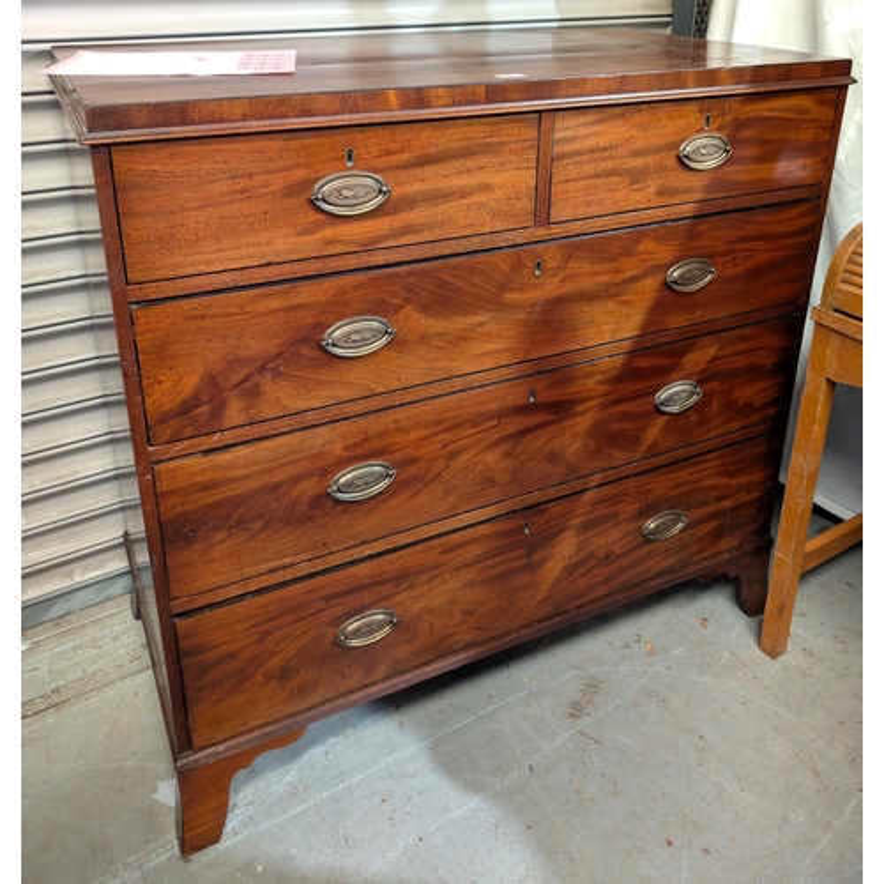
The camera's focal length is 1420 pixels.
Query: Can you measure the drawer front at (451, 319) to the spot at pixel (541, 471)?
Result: 0.33 meters
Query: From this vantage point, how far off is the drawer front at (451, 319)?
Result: 2.01 meters
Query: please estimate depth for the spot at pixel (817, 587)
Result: 2.70 meters
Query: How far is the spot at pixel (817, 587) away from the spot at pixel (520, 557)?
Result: 0.73 meters
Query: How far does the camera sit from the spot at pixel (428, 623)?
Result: 2.21 meters
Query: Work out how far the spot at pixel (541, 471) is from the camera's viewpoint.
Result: 2.21 meters
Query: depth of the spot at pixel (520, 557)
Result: 2.27 meters
